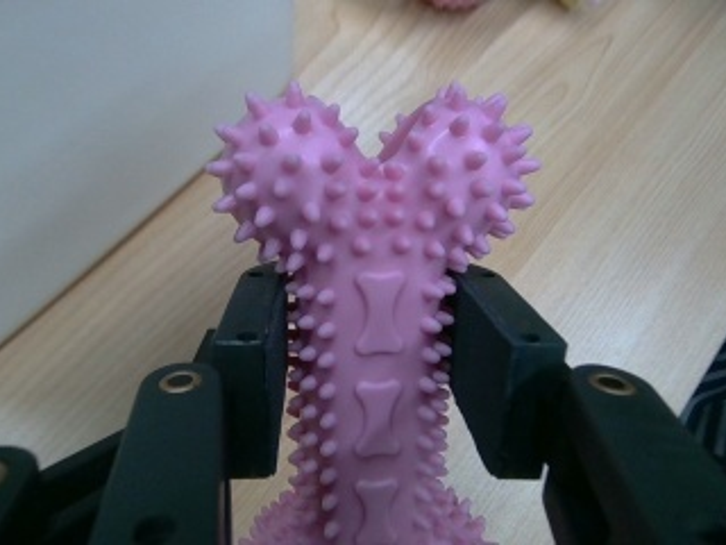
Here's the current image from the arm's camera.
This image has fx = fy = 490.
**Between the spot at (x=495, y=509) and the spot at (x=470, y=160), what's closest to the camera?**
The spot at (x=470, y=160).

**When you look at this picture and think about how far things are from the camera, which would you say is nearer, the spot at (x=477, y=32) or the spot at (x=550, y=380)?**
The spot at (x=550, y=380).

**How far is the spot at (x=411, y=253) from where the picture was taken (m)?**
0.089 meters.

**The spot at (x=545, y=121) vs the spot at (x=656, y=371), which is nearer the lens?**
The spot at (x=656, y=371).

**In three-dimensional space, how far apart are the spot at (x=550, y=380) and the spot at (x=411, y=253) (m)?**
0.030 meters.

